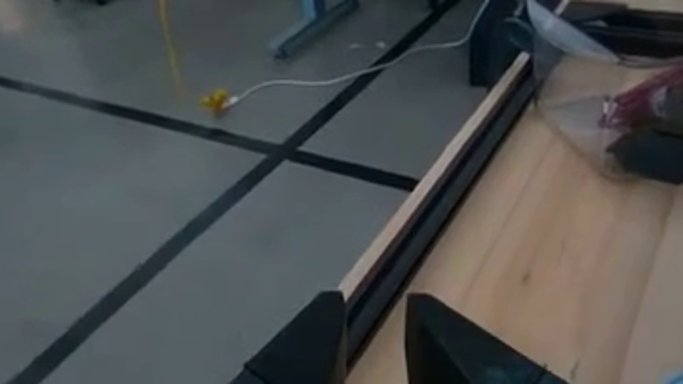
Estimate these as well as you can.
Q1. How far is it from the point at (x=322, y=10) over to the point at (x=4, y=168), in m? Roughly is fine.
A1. 1.7 m.

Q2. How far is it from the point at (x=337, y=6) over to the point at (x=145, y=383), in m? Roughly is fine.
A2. 2.3 m.

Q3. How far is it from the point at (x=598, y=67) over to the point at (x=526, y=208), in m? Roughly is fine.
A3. 0.1 m.

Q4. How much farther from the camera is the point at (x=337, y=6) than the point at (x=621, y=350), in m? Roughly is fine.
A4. 2.9 m.

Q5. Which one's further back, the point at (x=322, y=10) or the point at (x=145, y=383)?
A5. The point at (x=322, y=10).

